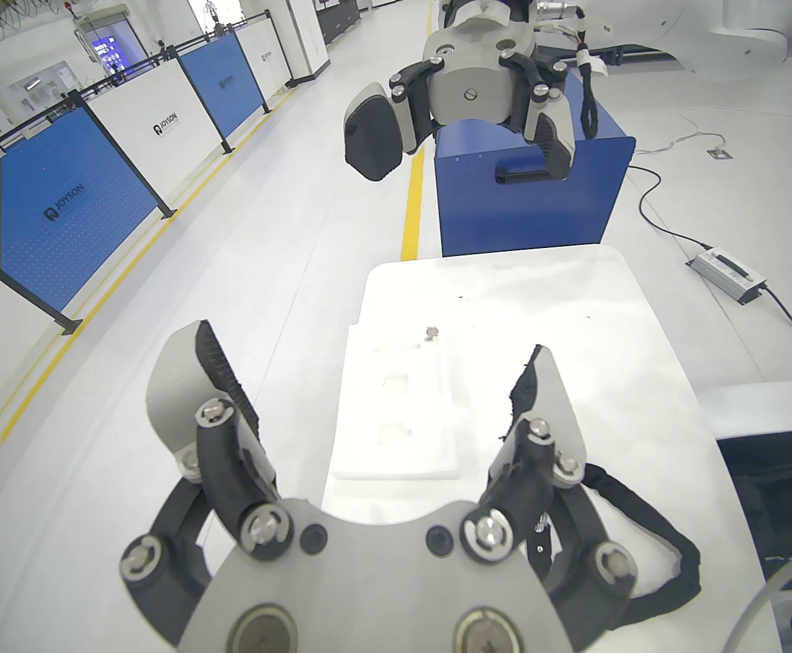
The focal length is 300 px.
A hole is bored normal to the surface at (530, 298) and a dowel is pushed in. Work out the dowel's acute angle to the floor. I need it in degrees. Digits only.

90

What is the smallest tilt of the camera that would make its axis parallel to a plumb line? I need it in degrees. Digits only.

40

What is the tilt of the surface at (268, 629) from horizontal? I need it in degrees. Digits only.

18

